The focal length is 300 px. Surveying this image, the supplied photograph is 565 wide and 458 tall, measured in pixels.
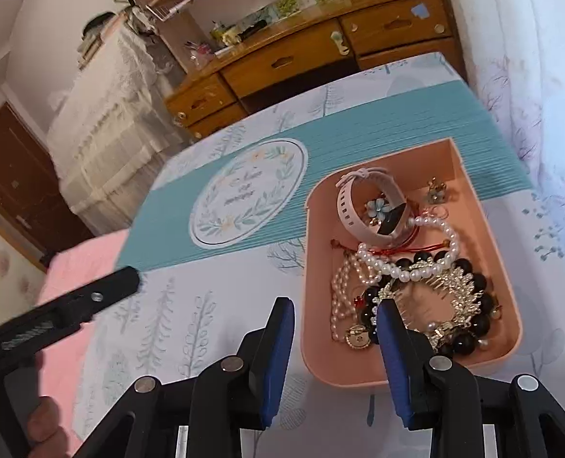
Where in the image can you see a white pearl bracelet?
(418, 264)

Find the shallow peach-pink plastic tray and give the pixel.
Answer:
(505, 271)

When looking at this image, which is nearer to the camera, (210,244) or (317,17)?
(210,244)

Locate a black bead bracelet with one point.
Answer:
[479,320]

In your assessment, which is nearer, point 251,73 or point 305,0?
point 251,73

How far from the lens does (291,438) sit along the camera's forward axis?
0.18 meters

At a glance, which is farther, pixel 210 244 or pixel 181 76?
pixel 181 76

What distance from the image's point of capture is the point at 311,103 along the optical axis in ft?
1.61

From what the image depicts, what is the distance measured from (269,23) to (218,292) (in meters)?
1.49

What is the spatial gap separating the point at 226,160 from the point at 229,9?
131.4 cm

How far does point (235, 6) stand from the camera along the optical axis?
124.2 cm

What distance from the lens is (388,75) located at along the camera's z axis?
43.0 centimetres

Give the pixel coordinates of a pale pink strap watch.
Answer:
[360, 214]

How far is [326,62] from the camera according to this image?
0.91 m

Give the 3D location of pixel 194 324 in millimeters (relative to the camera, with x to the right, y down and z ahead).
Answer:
(-102, 104, 309)

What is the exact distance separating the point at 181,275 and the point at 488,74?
73.3 centimetres

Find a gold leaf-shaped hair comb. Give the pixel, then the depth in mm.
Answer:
(455, 291), 161 mm

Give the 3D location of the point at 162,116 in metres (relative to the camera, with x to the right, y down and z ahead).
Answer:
(-0.619, -0.553, 1.321)

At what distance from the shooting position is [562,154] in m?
0.24

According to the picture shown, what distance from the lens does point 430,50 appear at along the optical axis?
0.75 meters

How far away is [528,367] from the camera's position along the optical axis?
121 millimetres

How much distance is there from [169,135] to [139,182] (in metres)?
0.36
